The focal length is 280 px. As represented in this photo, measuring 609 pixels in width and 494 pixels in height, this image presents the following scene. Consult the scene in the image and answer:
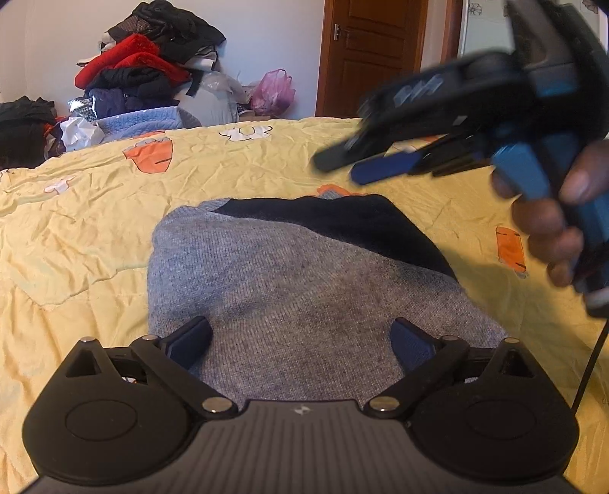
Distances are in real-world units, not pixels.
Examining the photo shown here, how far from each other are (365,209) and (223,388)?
0.611 ft

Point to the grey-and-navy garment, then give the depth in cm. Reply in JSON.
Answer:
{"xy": [297, 281], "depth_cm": 17.2}

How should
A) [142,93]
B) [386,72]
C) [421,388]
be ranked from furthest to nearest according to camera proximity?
[386,72] > [142,93] > [421,388]

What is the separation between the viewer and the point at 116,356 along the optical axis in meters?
0.081

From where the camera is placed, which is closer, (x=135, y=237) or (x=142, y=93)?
(x=135, y=237)

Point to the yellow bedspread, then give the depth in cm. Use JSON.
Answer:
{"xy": [76, 236], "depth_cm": 22.7}

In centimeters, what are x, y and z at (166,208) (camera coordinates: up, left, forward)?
(4.9, 14.6, 28.0)

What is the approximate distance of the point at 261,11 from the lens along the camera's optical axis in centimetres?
158.7

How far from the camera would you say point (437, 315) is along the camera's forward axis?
153 mm

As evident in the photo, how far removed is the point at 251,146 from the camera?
43.0 cm

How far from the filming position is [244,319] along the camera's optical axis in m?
0.151

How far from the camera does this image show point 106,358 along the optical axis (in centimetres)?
7.2

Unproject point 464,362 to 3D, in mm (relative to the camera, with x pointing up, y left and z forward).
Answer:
(-37, -55, 81)

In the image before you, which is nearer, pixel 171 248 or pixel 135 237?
pixel 171 248

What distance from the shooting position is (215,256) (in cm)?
18.1

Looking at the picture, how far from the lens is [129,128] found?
0.609m

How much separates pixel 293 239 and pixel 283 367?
0.317 feet

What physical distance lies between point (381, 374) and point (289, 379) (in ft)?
0.149

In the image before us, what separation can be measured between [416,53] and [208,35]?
1821 mm
